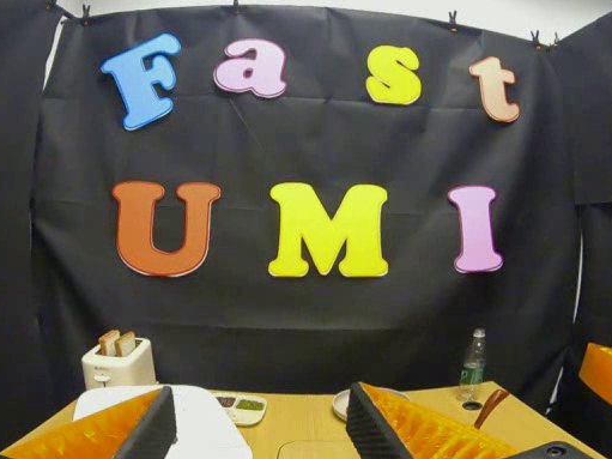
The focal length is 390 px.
Point (115,134) — depth?
Answer: Approximately 0.987 m
I want to know how far point (132,78) is from point (120,55).
Answer: Approximately 0.115 m
Looking at this photo, what's the depth of point (120,55)?
Answer: Approximately 0.987 m
What distance is point (359,330) from the camera at?
Answer: Approximately 1.015 m
